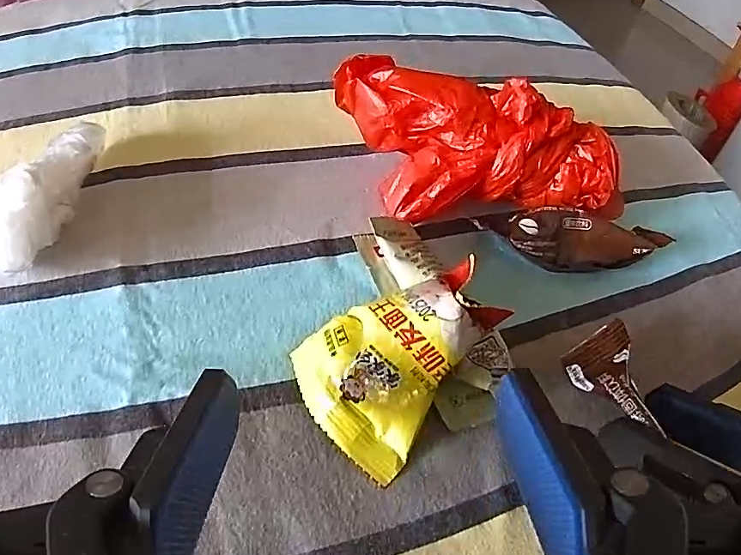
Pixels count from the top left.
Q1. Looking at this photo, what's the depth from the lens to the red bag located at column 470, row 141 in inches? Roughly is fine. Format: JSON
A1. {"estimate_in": 7}

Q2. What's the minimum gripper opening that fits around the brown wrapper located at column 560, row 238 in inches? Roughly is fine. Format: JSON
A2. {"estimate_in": 1}

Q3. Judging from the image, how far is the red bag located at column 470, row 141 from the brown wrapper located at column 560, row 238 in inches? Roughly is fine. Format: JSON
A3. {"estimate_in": 2}

